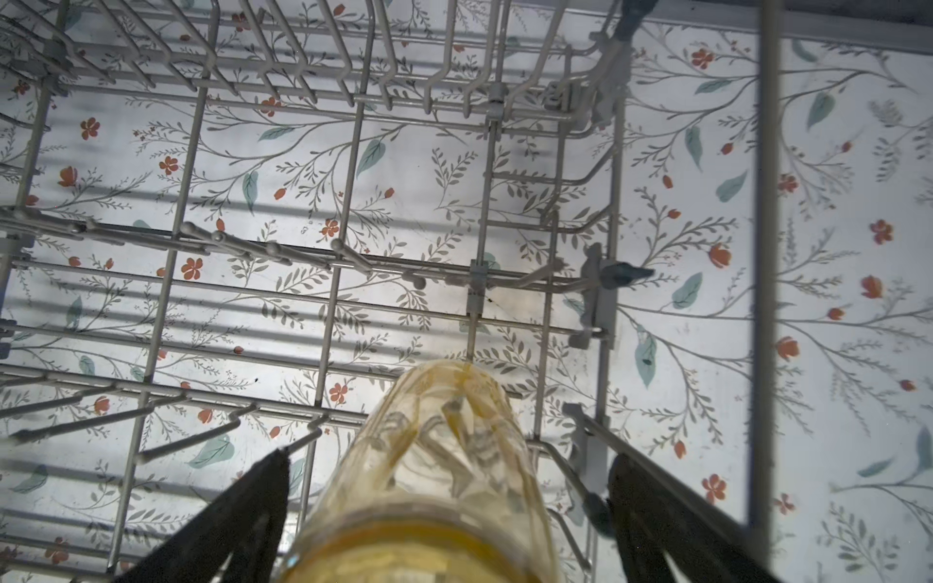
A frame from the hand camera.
[request] Before grasping the dish rack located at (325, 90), does the gripper need to go left?
[reply] yes
[request] Going by the picture from the wrist, should the gripper shift up or shift down to point at the dish rack? Use a full sentence.
[reply] As shown by the wrist cam, the gripper reaches the dish rack in aim by moving up.
[request] What's the range from the camera to the dish rack (centimetres)? Use a full sentence.
[reply] The dish rack sits 25.2 centimetres from the camera.
